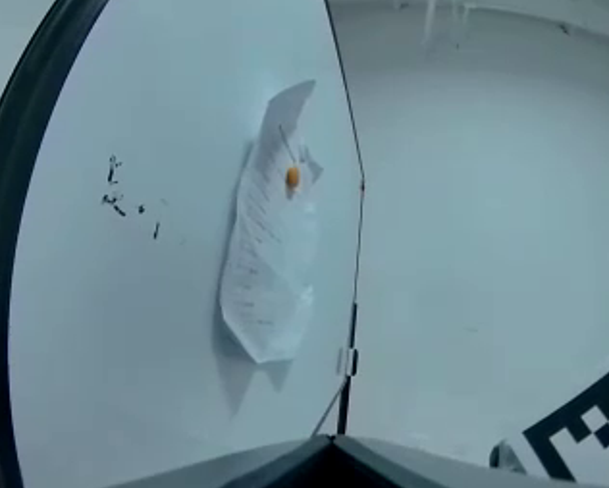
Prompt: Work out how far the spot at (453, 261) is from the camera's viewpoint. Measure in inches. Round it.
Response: roughly 58 in

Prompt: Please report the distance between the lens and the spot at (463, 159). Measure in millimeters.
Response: roughly 1588 mm

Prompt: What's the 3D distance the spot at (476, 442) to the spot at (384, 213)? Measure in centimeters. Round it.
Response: roughly 140 cm

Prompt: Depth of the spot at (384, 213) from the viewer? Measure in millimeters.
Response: roughly 1626 mm

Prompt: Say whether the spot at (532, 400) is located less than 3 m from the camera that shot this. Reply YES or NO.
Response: YES

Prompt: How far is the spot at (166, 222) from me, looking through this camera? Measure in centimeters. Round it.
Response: roughly 17 cm

